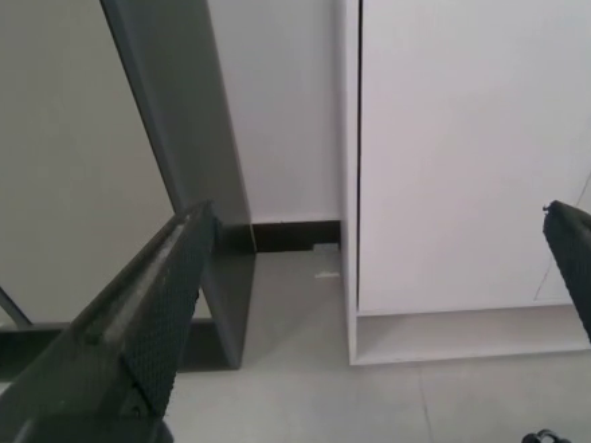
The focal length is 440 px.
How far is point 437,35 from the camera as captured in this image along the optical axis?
406 millimetres

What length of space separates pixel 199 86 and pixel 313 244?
0.459 meters

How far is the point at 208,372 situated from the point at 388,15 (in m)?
0.666

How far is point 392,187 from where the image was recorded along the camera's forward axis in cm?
53.1

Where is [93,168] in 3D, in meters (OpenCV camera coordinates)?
(-0.228, -0.060, 0.531)

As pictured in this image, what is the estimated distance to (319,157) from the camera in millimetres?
868

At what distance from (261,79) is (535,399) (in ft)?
2.415

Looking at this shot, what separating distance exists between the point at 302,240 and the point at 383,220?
1.428 feet

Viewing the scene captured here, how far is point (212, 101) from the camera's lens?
0.717 metres

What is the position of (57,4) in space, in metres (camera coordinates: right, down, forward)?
(-0.210, -0.193, 0.420)

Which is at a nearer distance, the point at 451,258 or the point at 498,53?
the point at 498,53

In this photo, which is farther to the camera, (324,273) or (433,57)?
(324,273)

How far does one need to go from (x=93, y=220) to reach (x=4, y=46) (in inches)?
8.40

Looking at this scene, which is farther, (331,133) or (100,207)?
(331,133)

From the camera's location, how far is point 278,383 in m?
0.784

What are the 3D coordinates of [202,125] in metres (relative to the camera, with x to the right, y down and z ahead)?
(-0.132, -0.138, 0.657)

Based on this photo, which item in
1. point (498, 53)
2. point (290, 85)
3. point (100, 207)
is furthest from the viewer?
point (290, 85)

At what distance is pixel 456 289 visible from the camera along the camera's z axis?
64.8cm

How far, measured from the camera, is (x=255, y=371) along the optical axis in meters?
0.803

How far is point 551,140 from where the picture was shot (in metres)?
0.468

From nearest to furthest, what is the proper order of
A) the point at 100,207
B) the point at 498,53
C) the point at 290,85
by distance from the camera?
the point at 498,53
the point at 100,207
the point at 290,85

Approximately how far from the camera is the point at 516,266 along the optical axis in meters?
0.604

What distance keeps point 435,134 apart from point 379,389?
0.483m
